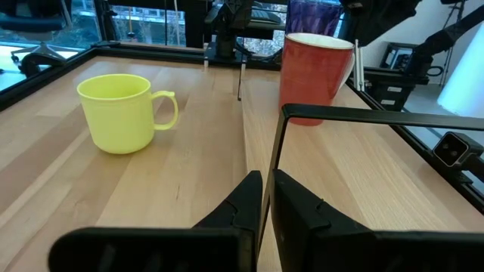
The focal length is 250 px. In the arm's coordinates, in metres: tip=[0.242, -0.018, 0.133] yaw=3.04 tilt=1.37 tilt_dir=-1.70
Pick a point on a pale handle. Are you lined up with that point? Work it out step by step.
Pale handle: at (160, 127)
Where the gripper would land if lowered straight down: below the picture
Offset right in the picture: about -0.130 m
Offset up in the picture: about 0.261 m
Picture right, in the arm's axes = (cos(yaw), sin(yaw)) = (cos(3.04), sin(3.04)) = (-0.995, 0.101)
Picture up, in the arm's axes = (-sin(yaw), cos(yaw)) = (-0.101, -0.995)
Move = offset right * picture right + offset up * picture up = -0.130 * (-0.995, 0.101) + 0.261 * (-0.101, -0.995) = (0.103, -0.273) m
New position = tip + move = (0.242, -0.018) + (0.103, -0.273) = (0.345, -0.291) m
Length of the move = sqrt(0.103^2 + (-0.273)^2) = 0.292 m
Lined up (within 0.02 m)? 0.292 >= 0.02, so no
